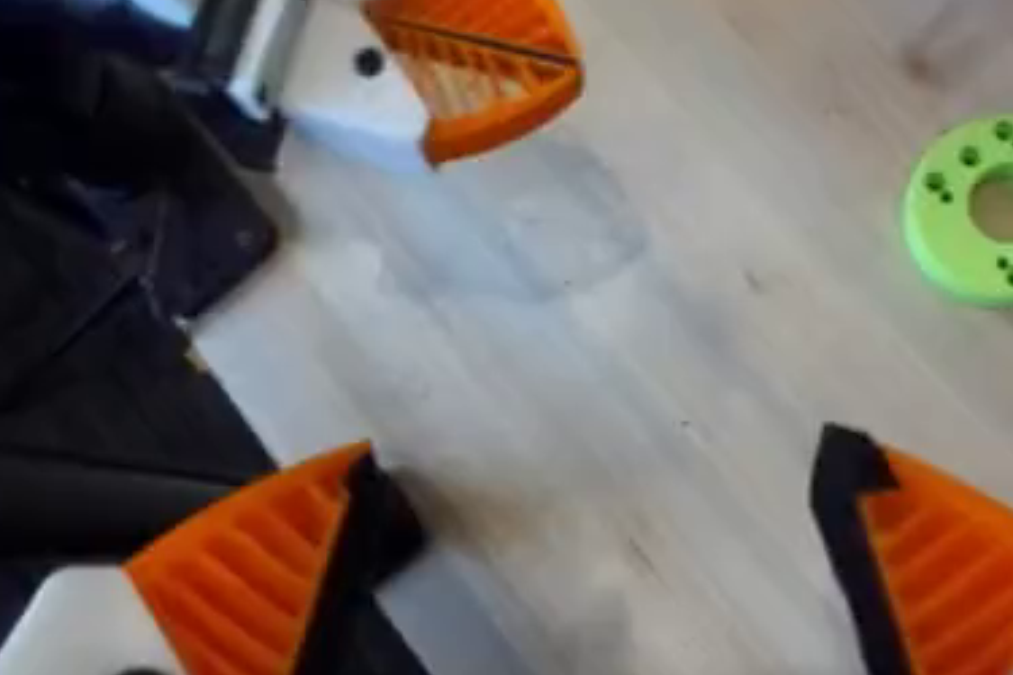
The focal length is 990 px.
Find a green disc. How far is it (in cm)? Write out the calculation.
Position in the image: (992, 274)
Opposite edges: (1007, 114), (1007, 306)
Apparent size = 306 - 114 = 192 px
Real size ≈ 9.4 cm
Distance = focal length * real size / apparent size = 990 * 9.4 / 192 = 48.5 cm
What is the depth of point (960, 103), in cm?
49.1
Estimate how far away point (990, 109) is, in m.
0.49
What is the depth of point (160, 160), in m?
0.53
